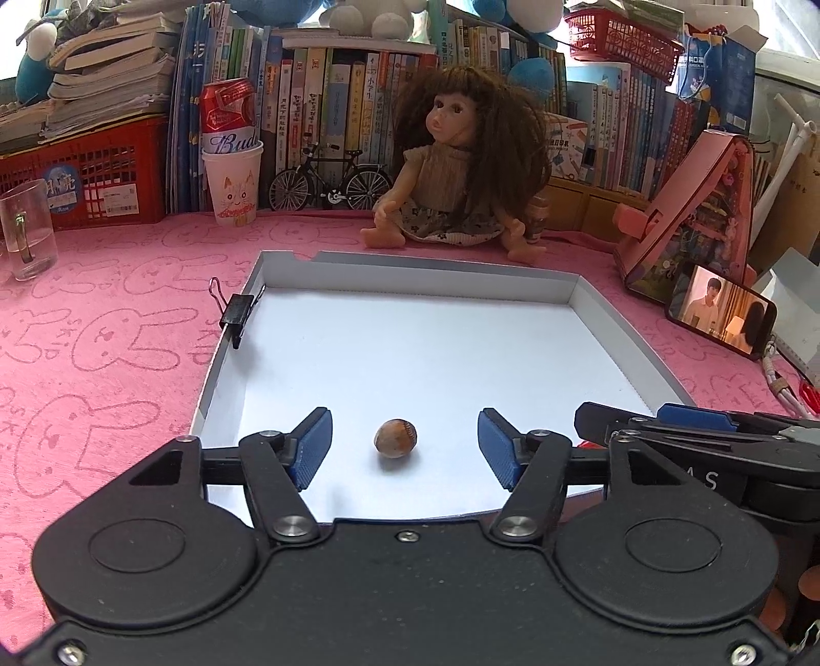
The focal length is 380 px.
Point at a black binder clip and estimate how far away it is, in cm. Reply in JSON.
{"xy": [237, 313], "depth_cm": 21.7}
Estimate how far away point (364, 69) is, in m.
0.434
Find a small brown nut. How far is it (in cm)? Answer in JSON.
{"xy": [395, 437], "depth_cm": 18.1}
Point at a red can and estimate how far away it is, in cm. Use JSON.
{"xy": [228, 111], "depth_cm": 33.9}
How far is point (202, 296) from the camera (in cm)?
29.1
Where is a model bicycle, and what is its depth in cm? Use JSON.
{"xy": [331, 180], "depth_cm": 48.7}
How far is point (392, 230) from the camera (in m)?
0.415
